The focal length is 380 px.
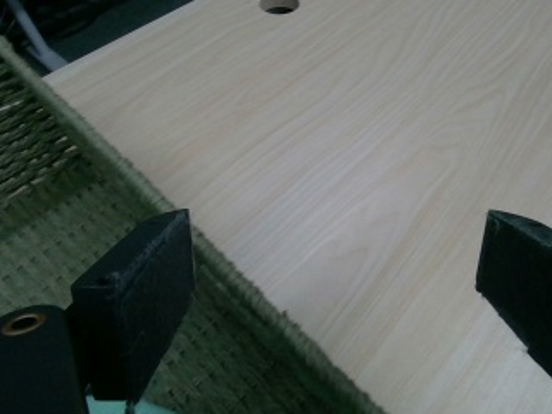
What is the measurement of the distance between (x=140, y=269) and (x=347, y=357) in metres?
0.20

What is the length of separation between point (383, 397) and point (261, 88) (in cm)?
29.0

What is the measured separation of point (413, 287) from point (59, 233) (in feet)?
0.86

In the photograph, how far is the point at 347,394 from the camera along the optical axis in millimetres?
117

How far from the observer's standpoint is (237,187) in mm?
311

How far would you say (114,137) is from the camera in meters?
0.35

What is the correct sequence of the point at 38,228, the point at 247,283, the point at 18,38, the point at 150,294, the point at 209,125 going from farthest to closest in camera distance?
the point at 18,38
the point at 209,125
the point at 38,228
the point at 247,283
the point at 150,294

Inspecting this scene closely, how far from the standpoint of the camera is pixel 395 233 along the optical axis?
0.916 feet

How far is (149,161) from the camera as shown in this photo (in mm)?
332

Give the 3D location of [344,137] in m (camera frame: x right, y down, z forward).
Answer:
(0.062, -0.063, 0.334)

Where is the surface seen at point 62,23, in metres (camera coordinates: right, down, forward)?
(-0.908, -0.787, 1.664)

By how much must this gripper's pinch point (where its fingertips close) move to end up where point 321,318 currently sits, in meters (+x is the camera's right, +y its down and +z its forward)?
(0.013, 0.067, 0.137)

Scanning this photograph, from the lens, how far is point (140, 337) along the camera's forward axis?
73 mm

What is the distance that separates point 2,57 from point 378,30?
1.167 ft

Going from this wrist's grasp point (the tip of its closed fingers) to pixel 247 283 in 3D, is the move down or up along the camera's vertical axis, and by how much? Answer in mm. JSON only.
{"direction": "down", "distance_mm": 21}

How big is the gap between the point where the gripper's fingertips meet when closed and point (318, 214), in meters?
0.18

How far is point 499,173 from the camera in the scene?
30.4 cm

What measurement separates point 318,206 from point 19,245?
0.22 metres

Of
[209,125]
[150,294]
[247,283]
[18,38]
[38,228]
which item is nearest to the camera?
[150,294]

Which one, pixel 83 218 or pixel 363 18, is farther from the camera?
pixel 363 18

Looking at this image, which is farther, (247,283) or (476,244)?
(476,244)

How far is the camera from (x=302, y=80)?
1.242 ft

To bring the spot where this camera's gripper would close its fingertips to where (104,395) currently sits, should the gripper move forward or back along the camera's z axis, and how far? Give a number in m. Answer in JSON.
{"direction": "back", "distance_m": 0.041}

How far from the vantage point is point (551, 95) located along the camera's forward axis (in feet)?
1.16

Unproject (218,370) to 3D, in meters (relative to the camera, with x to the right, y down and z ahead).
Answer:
(-0.035, 0.100, 0.232)

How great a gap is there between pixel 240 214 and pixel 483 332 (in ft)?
0.63

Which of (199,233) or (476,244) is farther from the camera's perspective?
(476,244)
